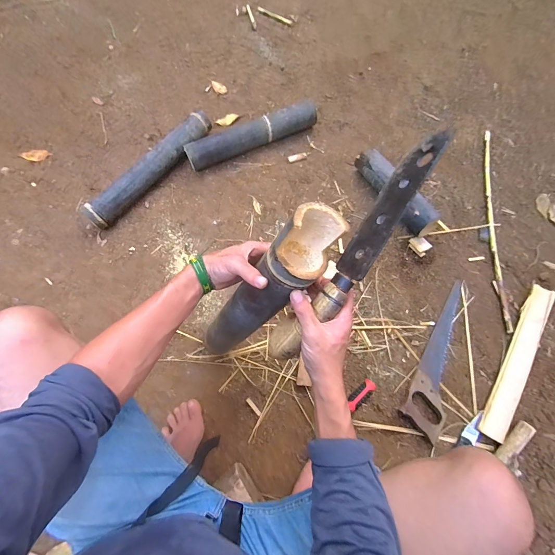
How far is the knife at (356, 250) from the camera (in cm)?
40.9
